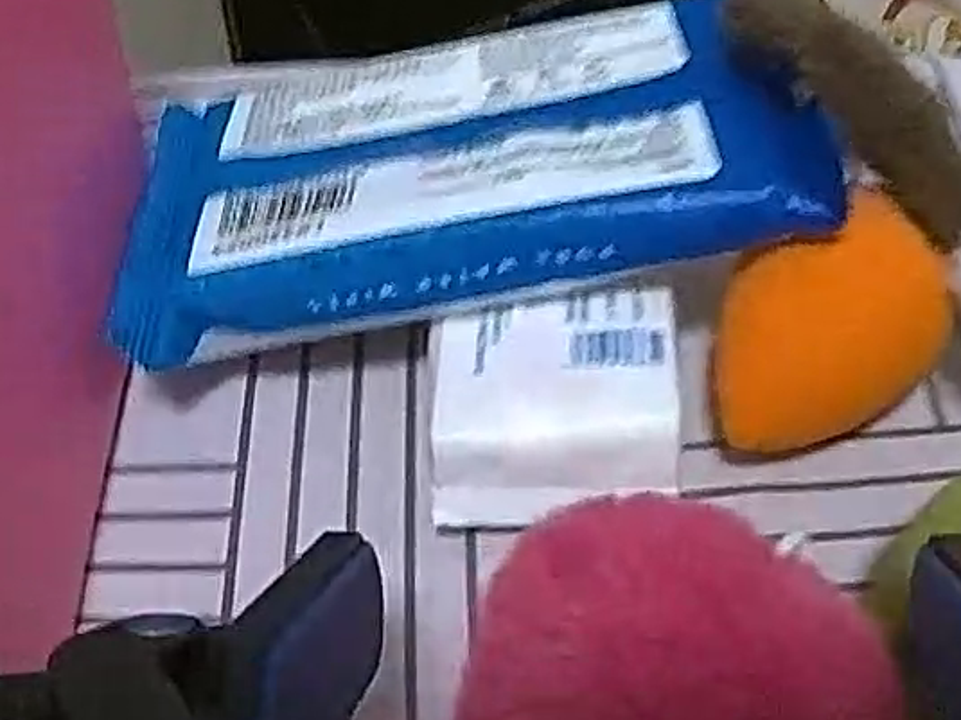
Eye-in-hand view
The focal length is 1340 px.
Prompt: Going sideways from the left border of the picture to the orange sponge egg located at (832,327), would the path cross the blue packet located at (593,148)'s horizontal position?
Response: Yes.

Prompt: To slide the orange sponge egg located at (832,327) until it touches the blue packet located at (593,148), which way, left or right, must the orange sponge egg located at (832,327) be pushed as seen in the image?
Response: Left.

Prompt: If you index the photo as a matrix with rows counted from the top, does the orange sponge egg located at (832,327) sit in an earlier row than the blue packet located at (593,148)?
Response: No.

